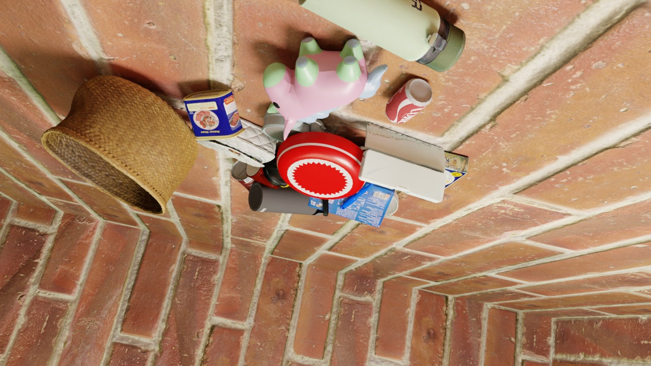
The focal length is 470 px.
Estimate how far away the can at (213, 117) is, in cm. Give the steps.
Opposite edges: (206, 91), (220, 139)
Physical size: about 10.6 cm
Size in the image = sqrt((220 - 206)^2 + (139 - 91)^2) = 50 px
Depth = focal length * physical size / size in the image = 470 * 10.6 / 50 = 99.6 cm
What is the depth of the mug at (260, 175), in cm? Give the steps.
Opposite edges: (245, 170), (279, 186)
Physical size: about 10.3 cm
Size in the image = sqrt((279 - 245)^2 + (186 - 170)^2) = 38 px
Depth = focal length * physical size / size in the image = 470 * 10.3 / 38 = 127.4 cm
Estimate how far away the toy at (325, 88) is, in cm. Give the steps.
Opposite edges: (282, 116), (386, 65)
Physical size: about 19.9 cm
Size in the image = sqrt((386 - 282)^2 + (116 - 65)^2) = 116 px
Depth = focal length * physical size / size in the image = 470 * 19.9 / 116 = 80.6 cm
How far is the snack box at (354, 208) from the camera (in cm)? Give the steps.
Opposite edges: (309, 197), (383, 219)
Physical size: about 20.1 cm
Size in the image = sqrt((383 - 309)^2 + (219 - 197)^2) = 77 px
Depth = focal length * physical size / size in the image = 470 * 20.1 / 77 = 122.7 cm
